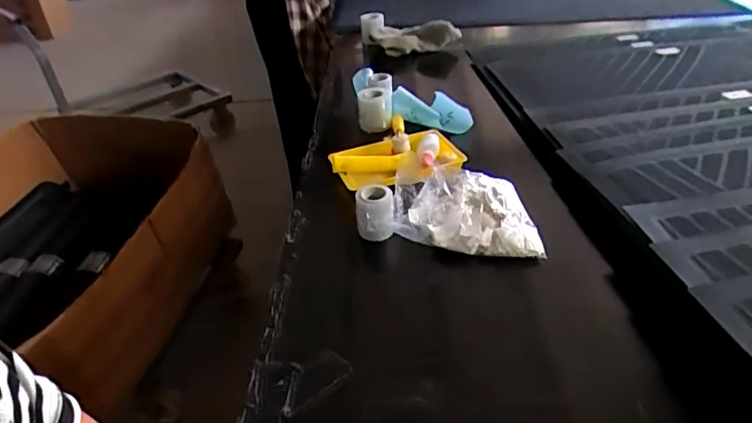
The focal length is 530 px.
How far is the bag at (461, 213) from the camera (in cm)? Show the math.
Edges: (393, 229), (542, 240)
True size ≈ 20.9 cm
Apparent size = √((542 - 393)² + (240 - 229)²) = 149 px
Depth = focal length · true size / apparent size = 530 · 20.9 / 149 = 74.3 cm
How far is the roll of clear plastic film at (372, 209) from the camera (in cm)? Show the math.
Edges: (374, 184), (374, 242)
True size ≈ 7.9 cm
Apparent size = 242 - 184 = 58 px
Depth = focal length · true size / apparent size = 530 · 7.9 / 58 = 72.2 cm
